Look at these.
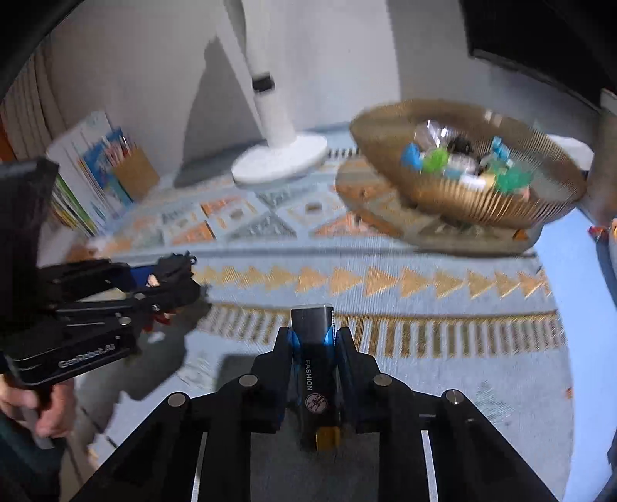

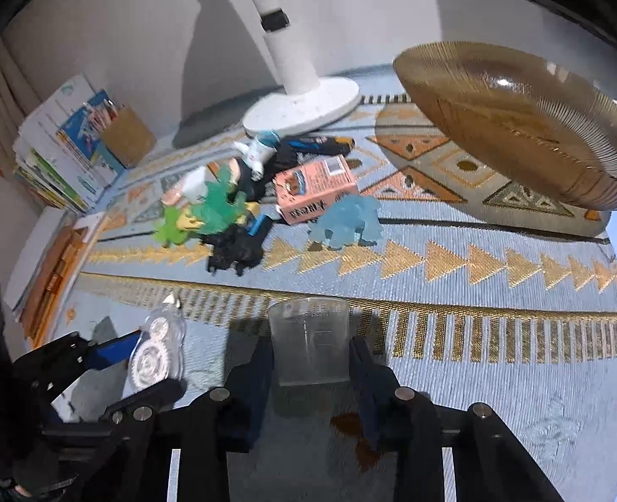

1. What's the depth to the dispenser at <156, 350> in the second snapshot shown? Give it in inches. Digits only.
5.8
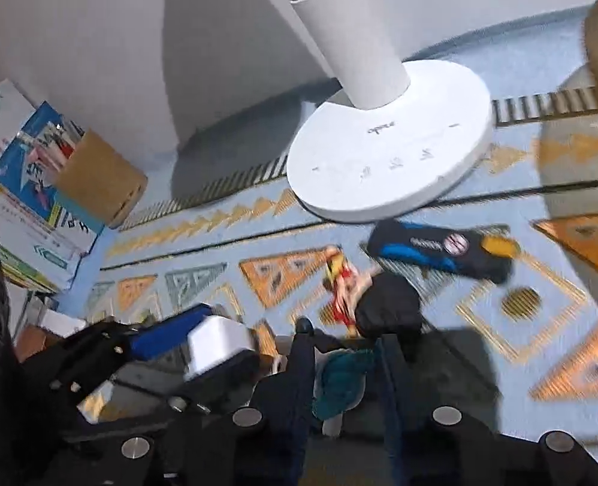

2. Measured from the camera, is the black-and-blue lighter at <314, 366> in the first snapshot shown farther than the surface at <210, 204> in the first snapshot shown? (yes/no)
No
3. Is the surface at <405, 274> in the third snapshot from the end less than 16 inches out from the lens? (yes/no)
Yes
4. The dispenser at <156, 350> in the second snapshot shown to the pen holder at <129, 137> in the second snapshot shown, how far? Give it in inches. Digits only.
19.7
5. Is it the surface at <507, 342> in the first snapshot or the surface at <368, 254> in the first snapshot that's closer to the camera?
surface at <507, 342> in the first snapshot
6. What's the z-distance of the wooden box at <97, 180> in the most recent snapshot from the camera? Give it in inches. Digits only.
17.5
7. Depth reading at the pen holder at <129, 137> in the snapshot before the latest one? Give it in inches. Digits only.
16.7
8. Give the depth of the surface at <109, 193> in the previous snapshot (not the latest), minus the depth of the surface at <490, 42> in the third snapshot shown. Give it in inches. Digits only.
7.8
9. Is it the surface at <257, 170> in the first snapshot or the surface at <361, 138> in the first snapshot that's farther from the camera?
surface at <257, 170> in the first snapshot
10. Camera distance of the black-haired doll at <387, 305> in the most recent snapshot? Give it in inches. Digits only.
6.0
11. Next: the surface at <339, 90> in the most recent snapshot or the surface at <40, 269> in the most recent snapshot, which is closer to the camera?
surface at <339, 90> in the most recent snapshot
